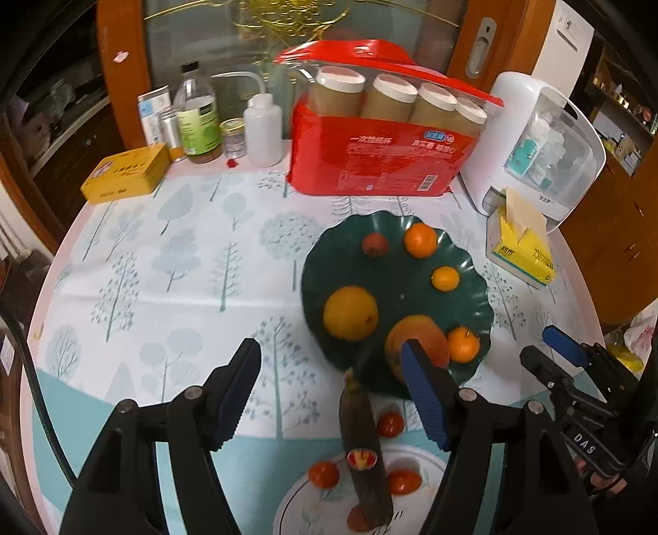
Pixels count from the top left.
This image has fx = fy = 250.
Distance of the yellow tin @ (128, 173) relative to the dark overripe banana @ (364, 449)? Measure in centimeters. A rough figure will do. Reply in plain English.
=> 51 cm
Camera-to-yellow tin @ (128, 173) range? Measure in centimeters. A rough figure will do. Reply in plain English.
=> The yellow tin @ (128, 173) sits about 30 cm away.
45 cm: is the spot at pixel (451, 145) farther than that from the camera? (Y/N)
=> N
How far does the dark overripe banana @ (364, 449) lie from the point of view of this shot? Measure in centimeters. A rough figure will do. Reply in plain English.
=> 18 cm.
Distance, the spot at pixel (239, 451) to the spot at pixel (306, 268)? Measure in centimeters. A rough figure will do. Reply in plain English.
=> approx 20 cm
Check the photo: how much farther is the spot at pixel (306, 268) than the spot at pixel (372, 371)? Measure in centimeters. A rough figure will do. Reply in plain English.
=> The gap is 4 cm.
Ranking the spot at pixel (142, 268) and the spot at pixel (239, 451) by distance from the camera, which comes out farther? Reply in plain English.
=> The spot at pixel (142, 268) is further away.
